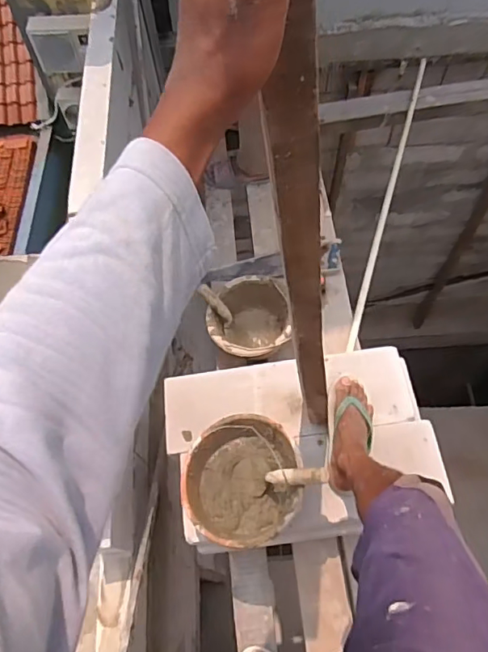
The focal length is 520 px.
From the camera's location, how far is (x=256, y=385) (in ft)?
4.266

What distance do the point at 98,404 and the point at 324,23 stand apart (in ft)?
8.218

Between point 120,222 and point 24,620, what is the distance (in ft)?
0.600

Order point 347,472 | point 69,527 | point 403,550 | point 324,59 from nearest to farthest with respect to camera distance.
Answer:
point 69,527, point 403,550, point 347,472, point 324,59

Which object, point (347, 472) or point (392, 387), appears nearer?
point (347, 472)

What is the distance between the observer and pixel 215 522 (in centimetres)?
106.2

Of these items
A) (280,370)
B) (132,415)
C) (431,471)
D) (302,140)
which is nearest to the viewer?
(132,415)

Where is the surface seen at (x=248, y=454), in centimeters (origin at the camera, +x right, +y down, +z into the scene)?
(1.0, 28.3, 114.3)

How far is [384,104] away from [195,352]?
54.42 inches

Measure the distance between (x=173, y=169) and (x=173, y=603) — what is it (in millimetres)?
1738

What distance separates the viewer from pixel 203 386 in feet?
4.267

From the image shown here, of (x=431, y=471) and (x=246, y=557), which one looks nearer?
(x=431, y=471)

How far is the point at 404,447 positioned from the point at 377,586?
2.063 feet

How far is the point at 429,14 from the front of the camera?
7.540 feet

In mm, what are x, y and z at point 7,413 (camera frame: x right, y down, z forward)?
(-104, 39, 229)

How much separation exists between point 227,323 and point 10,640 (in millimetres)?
1348

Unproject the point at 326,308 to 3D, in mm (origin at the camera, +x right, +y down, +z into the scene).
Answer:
(265, -56, 1669)

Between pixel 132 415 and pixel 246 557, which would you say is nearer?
pixel 132 415

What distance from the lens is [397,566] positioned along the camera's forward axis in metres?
0.625

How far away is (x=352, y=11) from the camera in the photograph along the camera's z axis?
2.268 metres

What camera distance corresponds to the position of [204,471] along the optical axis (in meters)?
1.117

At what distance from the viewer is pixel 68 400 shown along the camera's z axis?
0.809ft

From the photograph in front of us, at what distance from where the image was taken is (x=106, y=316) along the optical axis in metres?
0.264
